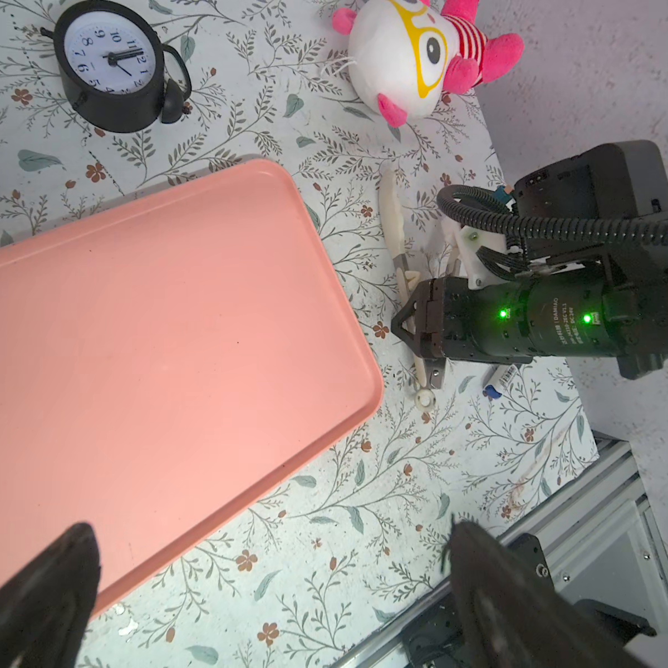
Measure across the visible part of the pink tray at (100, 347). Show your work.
Physical size ≈ 27.0 cm
Edge pixels: (44, 232), (190, 549)
Size in the image = √((190 − 44)² + (549 − 232)²) = 349 px
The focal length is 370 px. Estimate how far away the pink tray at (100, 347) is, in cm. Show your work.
Distance from the camera = focal length × physical size / size in the image = 370 × 27.0 / 349 = 28.6 cm
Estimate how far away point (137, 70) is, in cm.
32.5
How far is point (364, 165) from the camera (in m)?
0.428
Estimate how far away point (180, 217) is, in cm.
34.8
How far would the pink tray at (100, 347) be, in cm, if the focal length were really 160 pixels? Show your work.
Distance from the camera = focal length × physical size / size in the image = 160 × 27.0 / 349 = 12.4 cm
